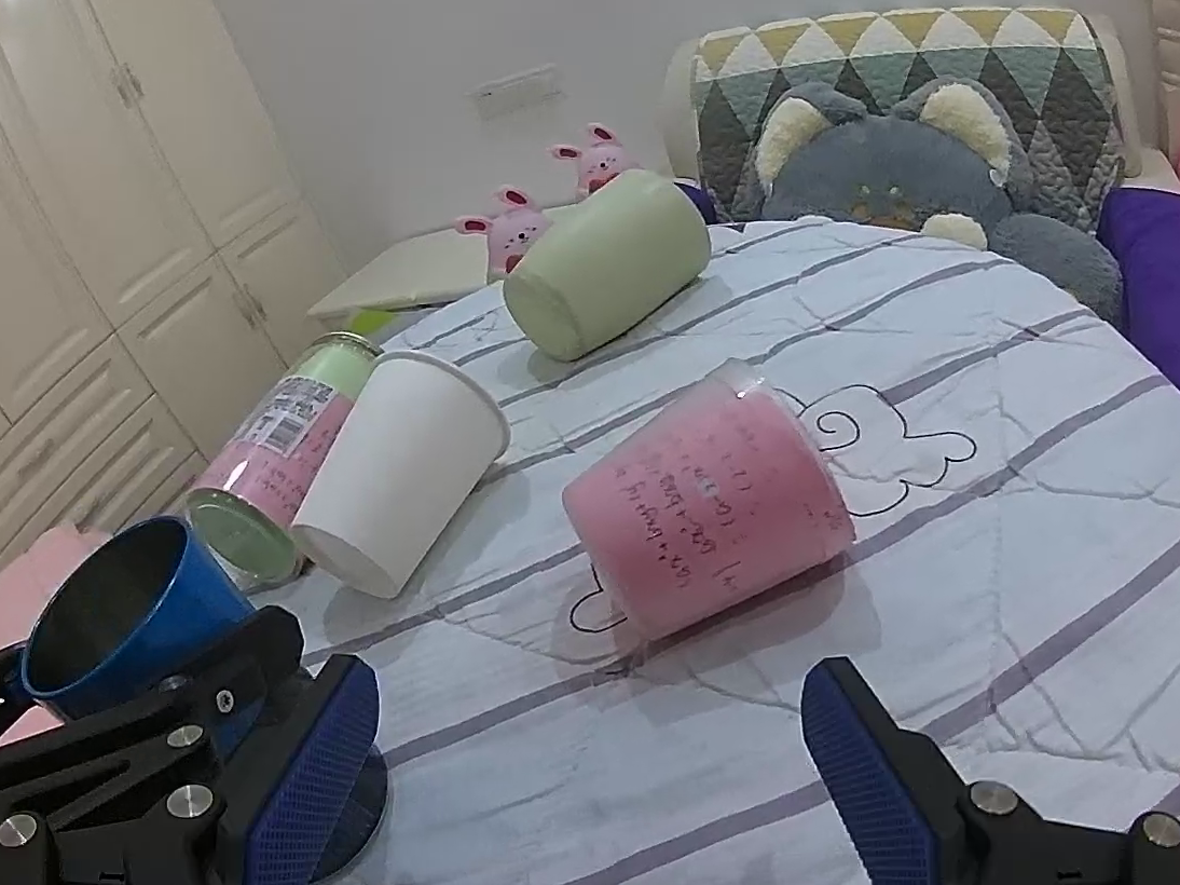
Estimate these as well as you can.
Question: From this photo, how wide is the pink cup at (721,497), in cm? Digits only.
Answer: 6.9

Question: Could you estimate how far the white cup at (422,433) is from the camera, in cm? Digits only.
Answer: 26.0

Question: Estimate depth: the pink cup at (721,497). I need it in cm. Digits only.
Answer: 17.4

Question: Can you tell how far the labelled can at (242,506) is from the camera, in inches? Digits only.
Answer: 10.6

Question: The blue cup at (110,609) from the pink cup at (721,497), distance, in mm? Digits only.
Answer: 179

